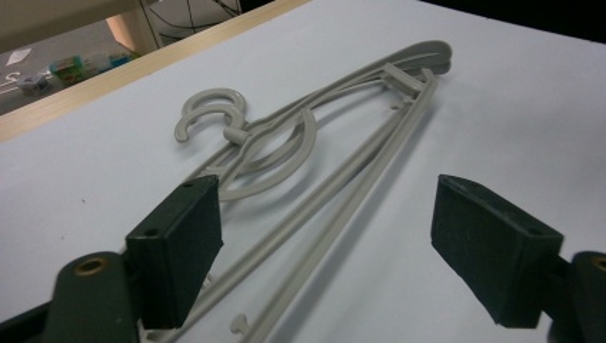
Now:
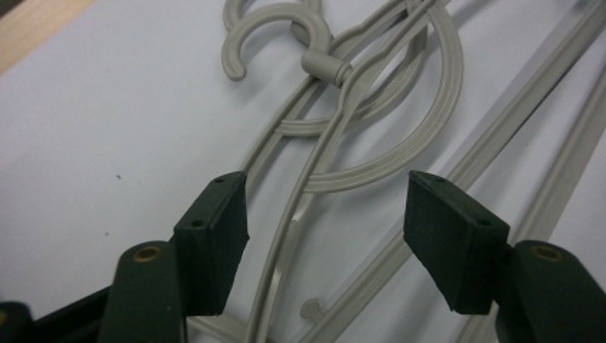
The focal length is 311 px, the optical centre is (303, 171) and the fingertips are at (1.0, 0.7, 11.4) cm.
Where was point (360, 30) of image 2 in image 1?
[265, 120]
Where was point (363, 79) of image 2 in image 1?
[259, 142]
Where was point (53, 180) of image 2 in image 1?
[29, 203]
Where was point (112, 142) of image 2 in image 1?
[84, 179]
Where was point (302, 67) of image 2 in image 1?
[224, 137]
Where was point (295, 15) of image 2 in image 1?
[226, 109]
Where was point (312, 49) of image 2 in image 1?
[231, 126]
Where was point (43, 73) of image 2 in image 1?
[44, 138]
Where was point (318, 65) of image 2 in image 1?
[234, 134]
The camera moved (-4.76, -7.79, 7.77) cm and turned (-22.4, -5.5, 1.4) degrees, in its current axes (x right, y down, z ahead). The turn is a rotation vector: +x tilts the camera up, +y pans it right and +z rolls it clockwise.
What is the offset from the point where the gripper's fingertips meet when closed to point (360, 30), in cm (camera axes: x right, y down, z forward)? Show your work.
In image 1: (265, 120)
Lens distortion: small
With the camera's turn undone = (265, 120) rotated by (22.4, 5.5, -1.4) degrees = (289, -19)
Parallax in x = 289 - 360 = -71 px
Pixels from centre = 289 - 303 = -14 px
Depth = (focal length * move right - pixels from centre * move ahead) / parallax = (311 * (-4.76) - (-14) * 7.77) / (-71) = (-1480.36 - (-108.78)) / (-71) = -1371.58 / (-71) = 19.3 cm
Right of the camera = (x - centre x) * depth / focal length = (360 - 303) * 19.3 / 311 = 3.5 cm
Down from the camera = (y - centre y) * depth / focal length = (30 - 171) * 19.3 / 311 = -8.8 cm
From the fingertips = (right, down, depth) - fingertips = (3.5, -8.8, 19.3) - (1.0, 0.7, 11.4) = (2.5, -9.5, 7.9) cm
Is that point where the fingertips would close? no
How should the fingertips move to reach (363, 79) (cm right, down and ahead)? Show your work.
In image 1: (259, 142)
Lens distortion: small
With the camera's turn undone = (259, 142) rotated by (22.4, 5.5, -1.4) degrees = (284, 9)
Parallax in x = 284 - 363 = -79 px
Pixels from centre = 284 - 303 = -19 px
Depth = (focal length * move right - pixels from centre * move ahead) / parallax = (311 * (-4.76) - (-19) * 7.77) / (-79) = (-1480.36 - (-147.63)) / (-79) = -1332.73 / (-79) = 16.9 cm
Right of the camera = (x - centre x) * depth / focal length = (363 - 303) * 16.9 / 311 = 3.3 cm
Down from the camera = (y - centre y) * depth / focal length = (79 - 171) * 16.9 / 311 = -5.0 cm
From the fingertips = (right, down, depth) - fingertips = (3.3, -5.0, 16.9) - (1.0, 0.7, 11.4) = (2.3, -5.7, 5.5) cm
Is that point where the fingertips would close? no
